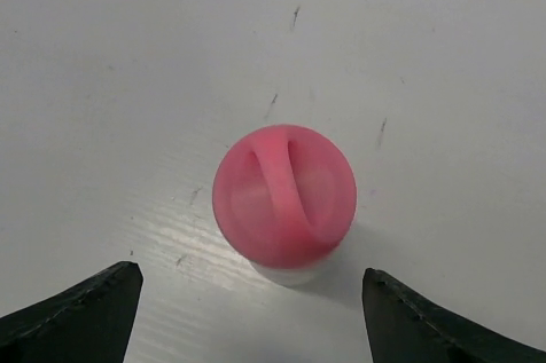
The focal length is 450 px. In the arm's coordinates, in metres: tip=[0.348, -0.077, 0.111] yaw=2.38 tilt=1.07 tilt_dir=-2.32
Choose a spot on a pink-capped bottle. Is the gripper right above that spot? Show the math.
Pink-capped bottle: at (285, 195)
Going straight down, the gripper lands at: (260, 291)
Gap right in the picture ≈ 0.012 m
Gap up in the picture ≈ 0.019 m
Picture right, in the arm's axes = (cos(yaw), sin(yaw)) = (cos(2.38), sin(2.38)) = (-0.724, 0.690)
Picture up, in the arm's axes = (-sin(yaw), cos(yaw)) = (-0.690, -0.724)
Move = gap right × picture right + gap up × picture up = 0.012 × (-0.724, 0.690) + 0.019 × (-0.690, -0.724) = (-0.022, -0.005) m
New position = tip + move = (0.348, -0.077) + (-0.022, -0.005) = (0.326, -0.082) m
Distance to move = √((-0.022)² + (-0.005)²) = 0.023 m
Lined up (within 0.02 m)? 0.023 ≥ 0.02, so no
